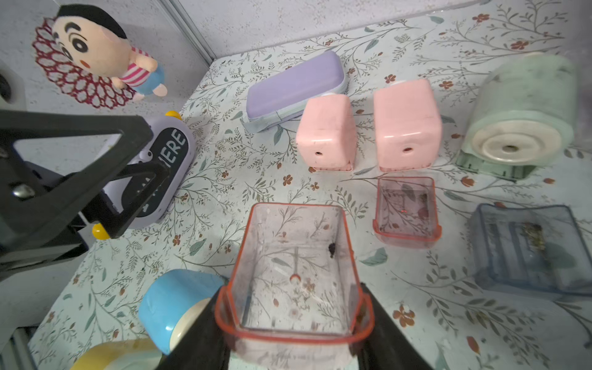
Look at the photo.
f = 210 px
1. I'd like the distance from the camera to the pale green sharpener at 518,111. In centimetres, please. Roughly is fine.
14 cm.
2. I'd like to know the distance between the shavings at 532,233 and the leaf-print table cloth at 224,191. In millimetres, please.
366 mm.
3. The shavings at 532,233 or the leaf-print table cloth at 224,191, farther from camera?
The leaf-print table cloth.
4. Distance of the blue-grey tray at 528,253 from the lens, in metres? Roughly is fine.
0.17 m.
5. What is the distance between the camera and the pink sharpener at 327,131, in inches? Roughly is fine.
8 in.
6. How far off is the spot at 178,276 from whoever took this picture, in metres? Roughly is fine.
0.21 m.
